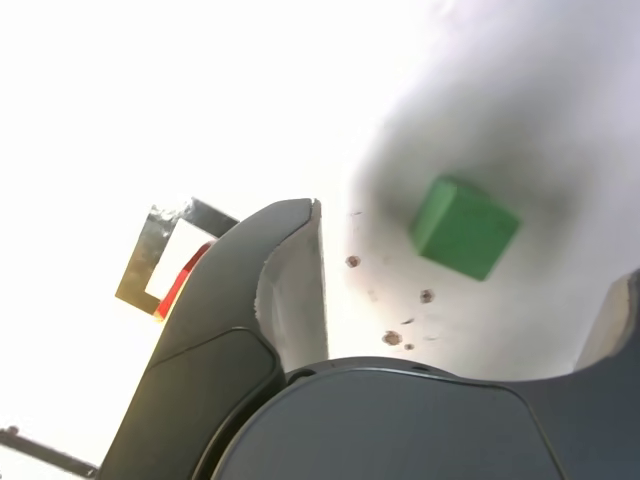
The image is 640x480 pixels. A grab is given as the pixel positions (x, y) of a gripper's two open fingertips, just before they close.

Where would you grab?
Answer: [[419, 275], [497, 159]]

